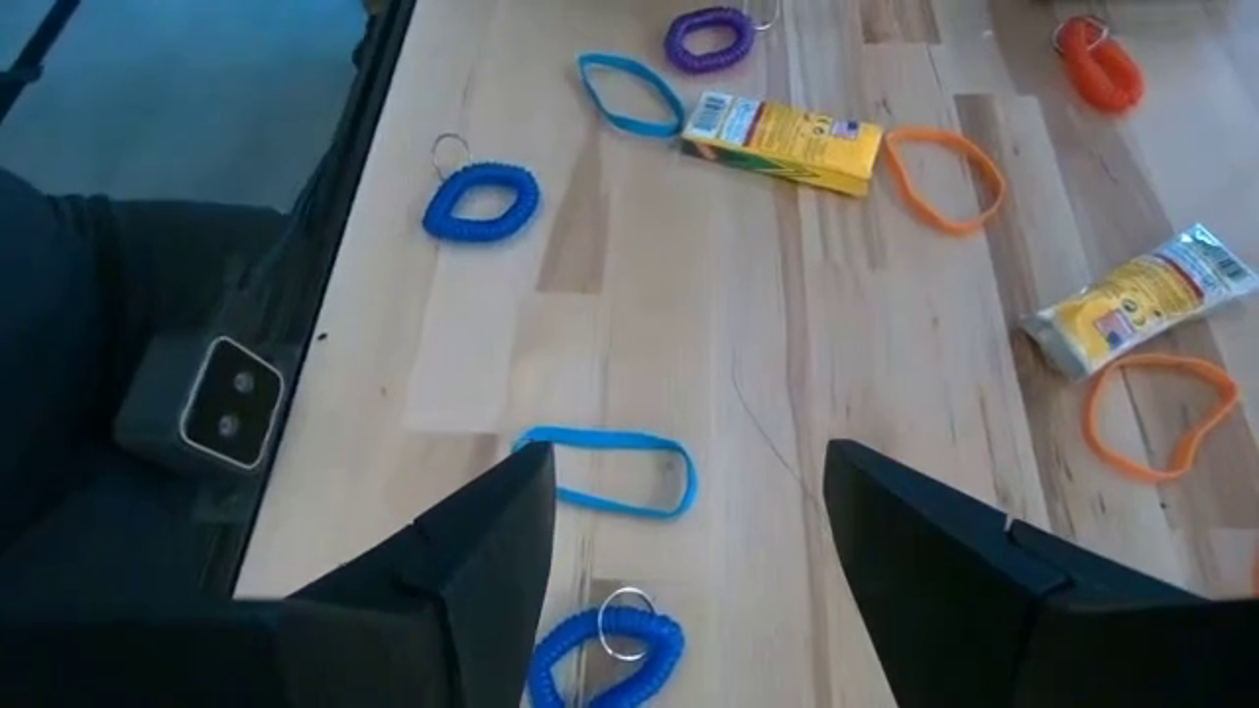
[request] How wide must the gripper open to fit around the blue coil at x=457, y=229? Answer in a sentence.
[reply] In reality, the blue coil at x=457, y=229 is 5.3cm wide.
[request] Give me the range from the camera to the yellow packet at x=1177, y=282. Answer in a sentence.
[reply] The yellow packet at x=1177, y=282 appears at a camera distance of 26.6cm.
[request] Find which of the blue coil at x=457, y=229 and the purple coil at x=732, y=56 lies farther from the camera. Answer in a sentence.
[reply] In this photo, of the blue coil at x=457, y=229 and the purple coil at x=732, y=56, the more distant one is the purple coil.
